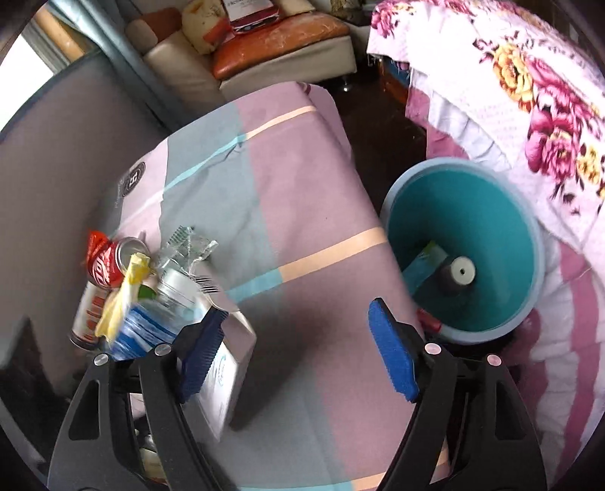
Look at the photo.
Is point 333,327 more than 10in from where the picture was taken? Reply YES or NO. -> NO
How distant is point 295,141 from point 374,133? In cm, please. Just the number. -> 81.6
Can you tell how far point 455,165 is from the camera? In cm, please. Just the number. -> 25.2
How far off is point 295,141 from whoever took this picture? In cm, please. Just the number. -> 26.0
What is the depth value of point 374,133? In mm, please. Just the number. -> 906
